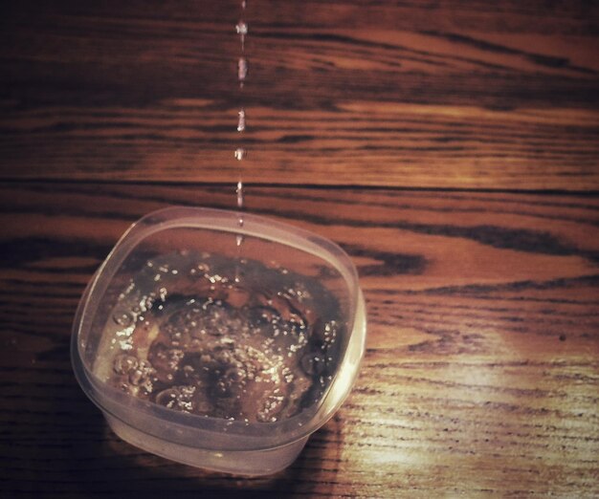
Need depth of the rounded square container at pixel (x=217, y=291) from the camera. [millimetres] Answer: 662 mm
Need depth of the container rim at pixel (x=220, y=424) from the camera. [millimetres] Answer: 546 mm
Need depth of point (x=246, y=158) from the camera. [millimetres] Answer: 743 mm
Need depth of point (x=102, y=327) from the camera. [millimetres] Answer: 623 mm
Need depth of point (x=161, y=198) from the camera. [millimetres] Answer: 714 mm
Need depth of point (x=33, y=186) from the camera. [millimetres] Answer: 710 mm
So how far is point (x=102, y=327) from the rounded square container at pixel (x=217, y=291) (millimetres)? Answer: 73 mm
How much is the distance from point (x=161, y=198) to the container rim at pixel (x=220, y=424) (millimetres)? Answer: 209 mm
